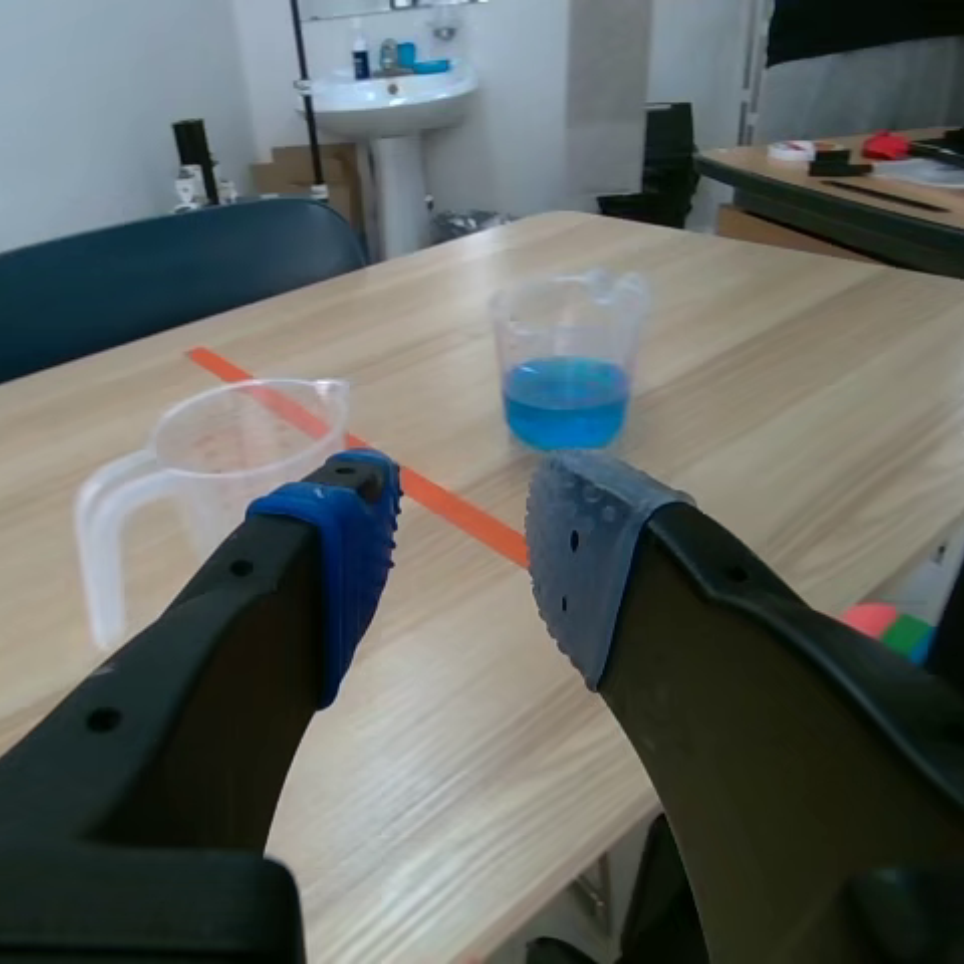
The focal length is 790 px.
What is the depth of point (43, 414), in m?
0.603
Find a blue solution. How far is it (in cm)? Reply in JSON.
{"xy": [567, 402], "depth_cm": 46.2}
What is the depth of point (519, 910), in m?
0.252
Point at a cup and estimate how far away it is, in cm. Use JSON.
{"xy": [567, 330], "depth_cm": 43.4}
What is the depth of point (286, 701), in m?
0.110
